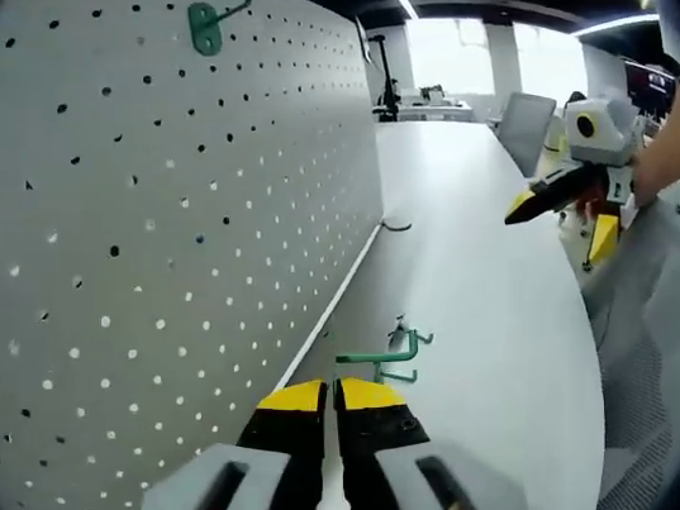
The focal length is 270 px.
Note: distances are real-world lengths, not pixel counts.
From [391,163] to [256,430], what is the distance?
87.1 centimetres

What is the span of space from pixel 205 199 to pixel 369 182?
0.315 metres

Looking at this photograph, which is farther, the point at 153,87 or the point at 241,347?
the point at 241,347

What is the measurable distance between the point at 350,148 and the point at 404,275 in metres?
0.191

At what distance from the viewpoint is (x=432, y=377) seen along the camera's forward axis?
23.6cm

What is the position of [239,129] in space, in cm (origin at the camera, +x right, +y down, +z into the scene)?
(-6.9, -8.9, 16.5)

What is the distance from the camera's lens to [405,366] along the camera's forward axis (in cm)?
25.3

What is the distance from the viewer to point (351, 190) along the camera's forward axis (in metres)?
0.357

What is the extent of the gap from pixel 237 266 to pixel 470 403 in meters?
0.238

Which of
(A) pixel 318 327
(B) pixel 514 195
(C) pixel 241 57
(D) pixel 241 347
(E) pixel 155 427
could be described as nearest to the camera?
(E) pixel 155 427

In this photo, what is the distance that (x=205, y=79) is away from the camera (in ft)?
0.417

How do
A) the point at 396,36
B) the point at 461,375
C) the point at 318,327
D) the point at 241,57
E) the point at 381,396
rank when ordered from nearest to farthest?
the point at 381,396 < the point at 241,57 < the point at 461,375 < the point at 318,327 < the point at 396,36

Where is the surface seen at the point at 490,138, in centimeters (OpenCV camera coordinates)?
(75.8, -57.6, 109.3)

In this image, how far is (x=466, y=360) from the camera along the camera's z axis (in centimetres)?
24.3

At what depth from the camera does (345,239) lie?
355mm

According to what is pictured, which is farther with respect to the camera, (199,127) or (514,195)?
(514,195)

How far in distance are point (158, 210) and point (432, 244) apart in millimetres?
396

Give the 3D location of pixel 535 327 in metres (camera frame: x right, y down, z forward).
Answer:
(0.236, 0.086, 0.251)

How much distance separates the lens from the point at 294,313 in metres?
0.260

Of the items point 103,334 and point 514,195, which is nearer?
point 103,334

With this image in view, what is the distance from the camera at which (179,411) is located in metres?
0.135

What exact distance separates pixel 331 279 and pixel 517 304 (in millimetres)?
246

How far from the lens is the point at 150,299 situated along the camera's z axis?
119 millimetres
